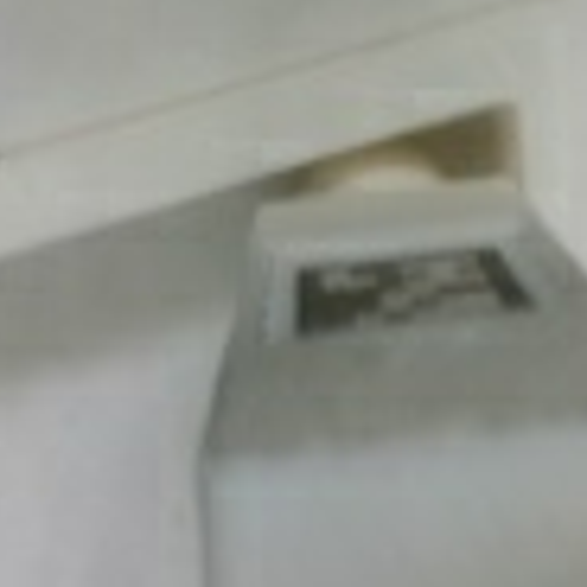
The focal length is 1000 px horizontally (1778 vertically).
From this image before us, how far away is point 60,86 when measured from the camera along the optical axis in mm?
121

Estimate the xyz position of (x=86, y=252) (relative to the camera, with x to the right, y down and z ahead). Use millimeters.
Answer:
(-30, -3, 151)

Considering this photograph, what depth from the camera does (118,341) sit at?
152 mm

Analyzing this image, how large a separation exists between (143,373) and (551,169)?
0.065 meters

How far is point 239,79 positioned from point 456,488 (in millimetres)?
67

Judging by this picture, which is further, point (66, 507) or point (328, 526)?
point (66, 507)

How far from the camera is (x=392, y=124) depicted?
0.391 ft

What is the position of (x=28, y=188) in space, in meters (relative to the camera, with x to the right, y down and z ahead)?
(-0.031, -0.007, 0.122)

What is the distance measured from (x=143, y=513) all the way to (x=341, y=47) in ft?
0.190

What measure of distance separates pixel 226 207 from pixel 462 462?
9.4cm

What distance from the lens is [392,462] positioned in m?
0.058

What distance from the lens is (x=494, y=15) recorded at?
11.7 centimetres

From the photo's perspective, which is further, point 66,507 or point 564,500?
point 66,507

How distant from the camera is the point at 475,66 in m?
0.118

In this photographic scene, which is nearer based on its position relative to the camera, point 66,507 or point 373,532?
point 373,532

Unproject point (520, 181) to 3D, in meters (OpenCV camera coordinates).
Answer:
(0.027, -0.008, 0.120)

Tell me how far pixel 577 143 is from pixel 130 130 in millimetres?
53

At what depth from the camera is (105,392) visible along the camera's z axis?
0.153 metres

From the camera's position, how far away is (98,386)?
15.3 cm

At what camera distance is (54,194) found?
122 millimetres
